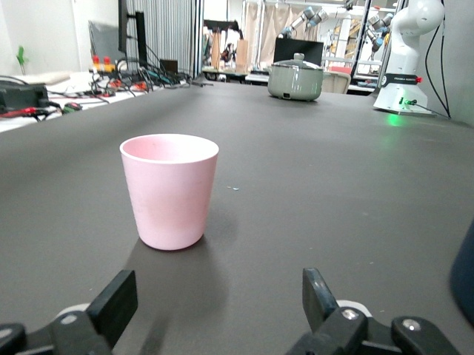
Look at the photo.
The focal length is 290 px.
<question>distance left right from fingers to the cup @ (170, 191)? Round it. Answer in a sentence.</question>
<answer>The left-right offset of the cup @ (170, 191) with respect to the end effector is 4 centimeters left.</answer>
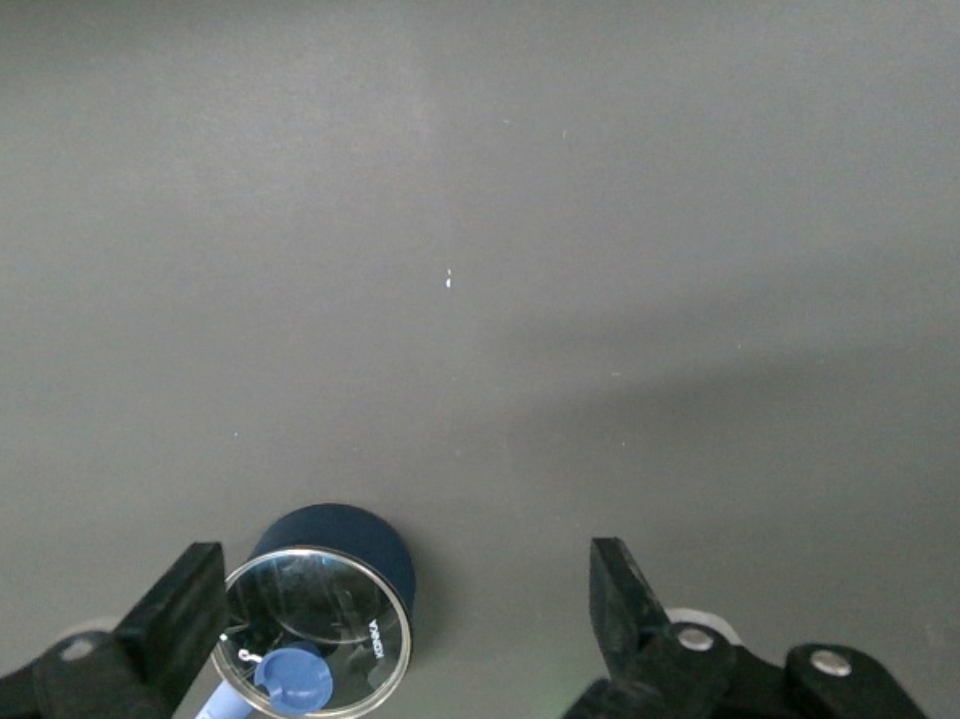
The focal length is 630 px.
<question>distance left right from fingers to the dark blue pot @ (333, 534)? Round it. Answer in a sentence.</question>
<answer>The left-right offset of the dark blue pot @ (333, 534) with respect to the end effector is 9 centimeters left.</answer>
